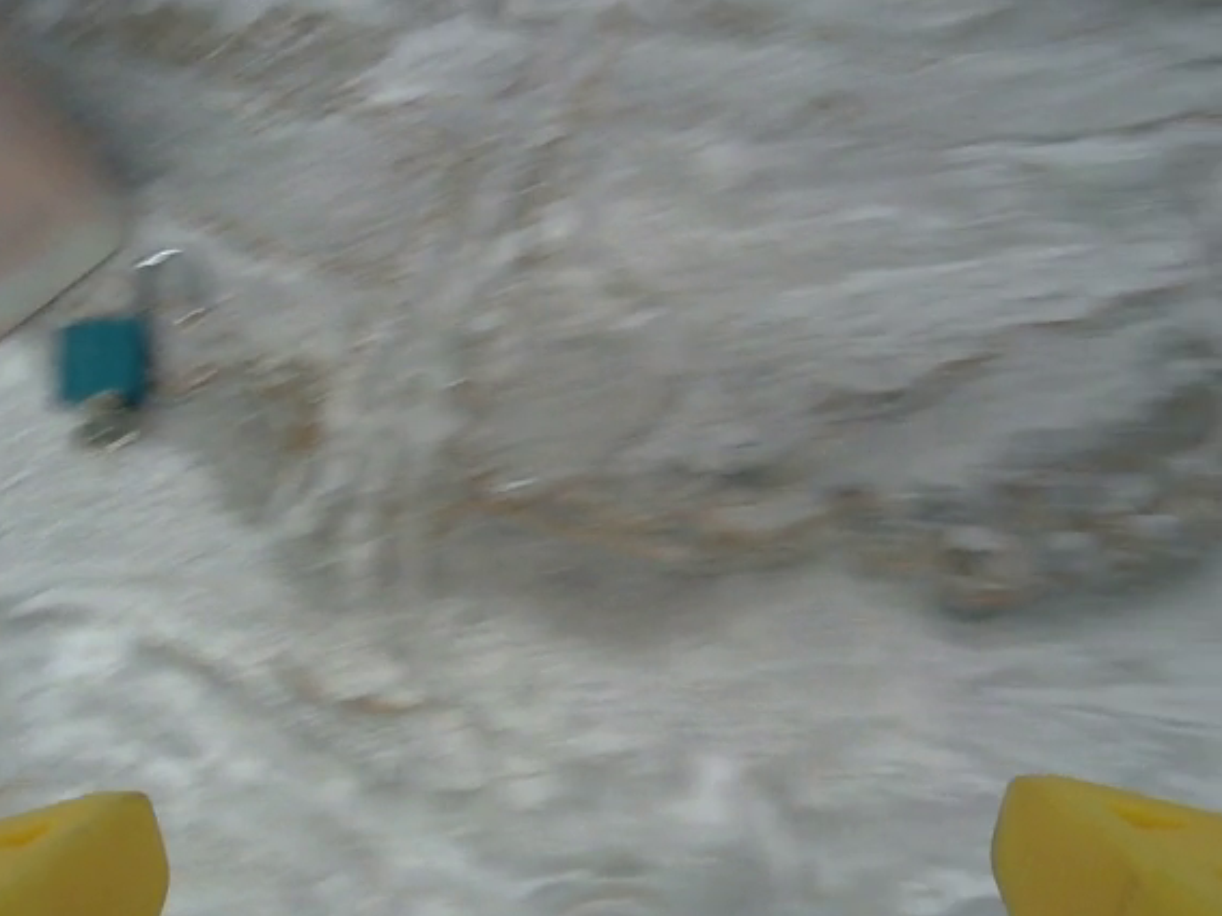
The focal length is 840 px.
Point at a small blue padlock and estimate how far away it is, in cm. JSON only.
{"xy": [108, 367], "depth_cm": 24.4}
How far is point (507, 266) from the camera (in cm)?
24.5
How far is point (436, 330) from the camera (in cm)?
24.3
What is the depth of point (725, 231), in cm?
24.1
